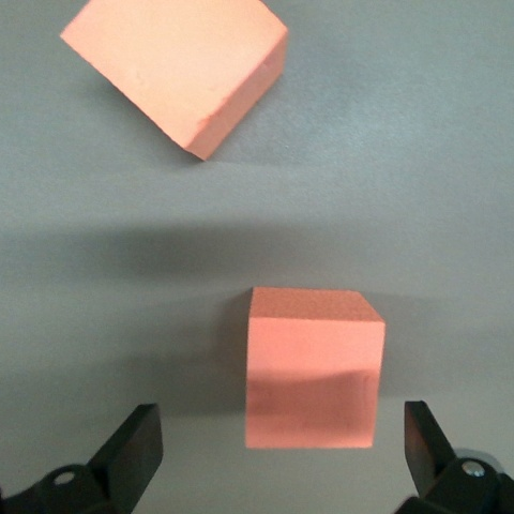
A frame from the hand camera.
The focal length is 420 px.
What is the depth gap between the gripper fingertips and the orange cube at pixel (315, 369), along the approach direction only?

18 mm

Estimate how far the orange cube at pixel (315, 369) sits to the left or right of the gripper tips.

13 mm right

